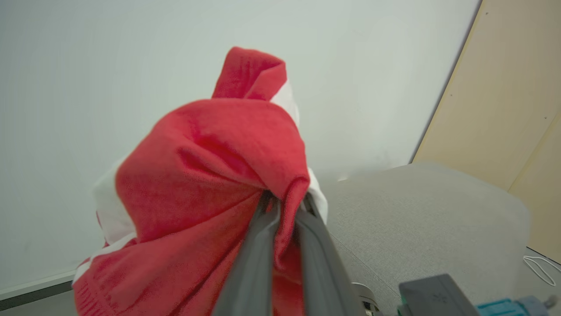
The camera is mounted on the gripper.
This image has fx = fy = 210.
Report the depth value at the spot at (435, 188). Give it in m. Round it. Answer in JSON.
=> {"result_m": 0.82}
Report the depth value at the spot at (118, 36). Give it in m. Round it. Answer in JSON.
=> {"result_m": 0.44}
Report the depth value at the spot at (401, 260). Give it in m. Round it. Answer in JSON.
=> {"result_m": 0.48}
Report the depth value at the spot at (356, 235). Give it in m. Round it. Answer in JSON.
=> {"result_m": 0.54}
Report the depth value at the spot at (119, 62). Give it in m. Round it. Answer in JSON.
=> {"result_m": 0.45}
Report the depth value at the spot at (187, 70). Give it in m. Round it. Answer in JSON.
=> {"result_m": 0.54}
